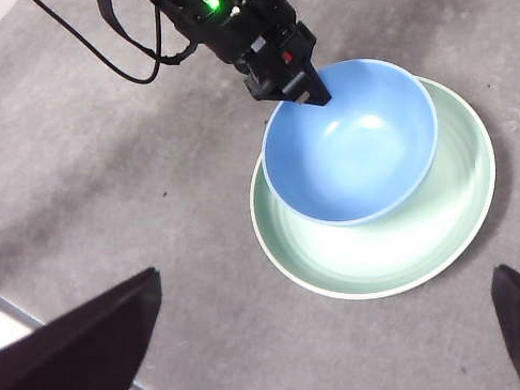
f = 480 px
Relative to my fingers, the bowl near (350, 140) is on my right.
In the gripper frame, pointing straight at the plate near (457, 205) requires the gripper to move down.
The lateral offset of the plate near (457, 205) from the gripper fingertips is 10.1cm to the right.
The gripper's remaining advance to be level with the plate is 23.2cm.
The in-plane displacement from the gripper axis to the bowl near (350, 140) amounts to 2.1cm to the right and 5.7cm down.
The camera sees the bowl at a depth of 41.4cm.
